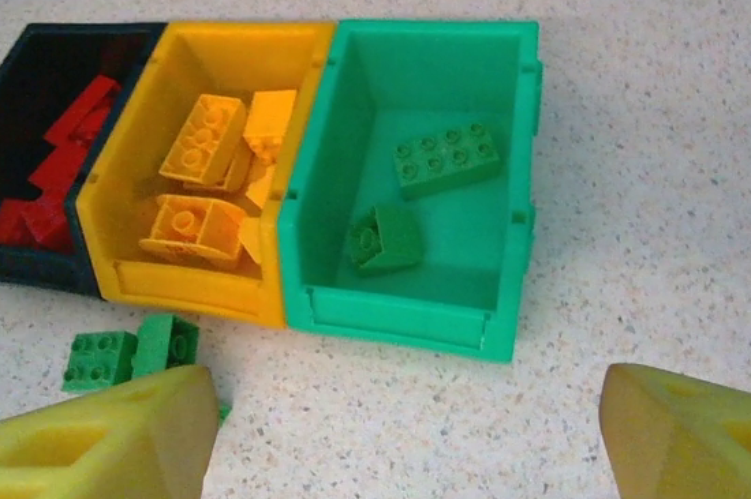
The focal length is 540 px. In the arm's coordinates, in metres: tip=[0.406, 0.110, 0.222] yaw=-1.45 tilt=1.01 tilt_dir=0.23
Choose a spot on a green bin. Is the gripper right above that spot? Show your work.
Green bin: pixel (398, 322)
Spot straight below the gripper: (475, 472)
Offset right in the picture ≈ -0.032 m
Offset up in the picture ≈ 0.066 m
Picture right, in the arm's axes = (cos(yaw), sin(yaw)) = (cos(-1.45), sin(-1.45)) = (0.121, -0.993)
Picture up, in the arm's axes = (-sin(yaw), cos(yaw)) = (0.993, 0.121)
Move = offset right * picture right + offset up * picture up = -0.032 * (0.121, -0.993) + 0.066 * (0.993, 0.121) = (0.062, 0.040) m
Target = tip + move = (0.406, 0.110) + (0.062, 0.040) = (0.468, 0.150) m
Length of the move = sqrt(0.062^2 + 0.040^2) = 0.074 m
Lined up (within 0.02 m)? 0.074 >= 0.02, so no
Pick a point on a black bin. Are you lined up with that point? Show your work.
Black bin: pixel (29, 267)
Spot straight below the gripper: (475, 472)
Offset right in the picture ≈ -0.266 m
Offset up in the picture ≈ 0.113 m
Picture right, in the arm's axes = (cos(yaw), sin(yaw)) = (cos(-1.45), sin(-1.45)) = (0.121, -0.993)
Picture up, in the arm's axes = (-sin(yaw), cos(yaw)) = (0.993, 0.121)
Move = offset right * picture right + offset up * picture up = -0.266 * (0.121, -0.993) + 0.113 * (0.993, 0.121) = (0.080, 0.278) m
Target = tip + move = (0.406, 0.110) + (0.080, 0.278) = (0.486, 0.388) m
Length of the move = sqrt(0.080^2 + 0.278^2) = 0.289 m
Lined up (within 0.02 m)? 0.289 >= 0.02, so no
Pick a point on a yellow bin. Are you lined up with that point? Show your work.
Yellow bin: pixel (193, 288)
Spot straight below the gripper: (475, 472)
Offset right in the picture ≈ -0.149 m
Offset up in the picture ≈ 0.092 m
Picture right, in the arm's axes = (cos(yaw), sin(yaw)) = (cos(-1.45), sin(-1.45)) = (0.121, -0.993)
Picture up, in the arm's axes = (-sin(yaw), cos(yaw)) = (0.993, 0.121)
Move = offset right * picture right + offset up * picture up = -0.149 * (0.121, -0.993) + 0.092 * (0.993, 0.121) = (0.073, 0.159) m
Target = tip + move = (0.406, 0.110) + (0.073, 0.159) = (0.479, 0.269) m
Length of the move = sqrt(0.073^2 + 0.159^2) = 0.175 m
Lined up (within 0.02 m)? 0.175 >= 0.02, so no
